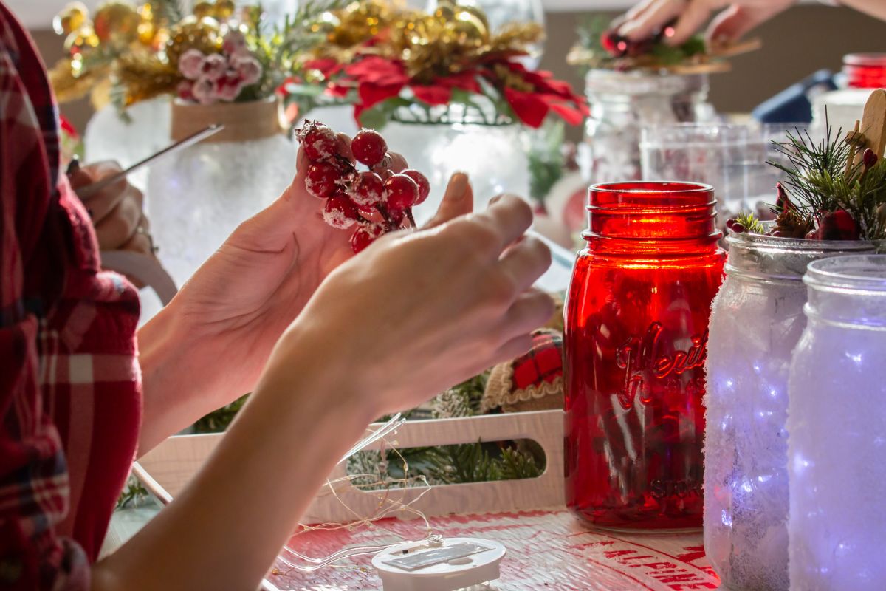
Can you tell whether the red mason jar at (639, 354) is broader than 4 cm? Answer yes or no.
Yes.

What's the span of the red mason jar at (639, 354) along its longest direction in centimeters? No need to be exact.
About 17 cm.

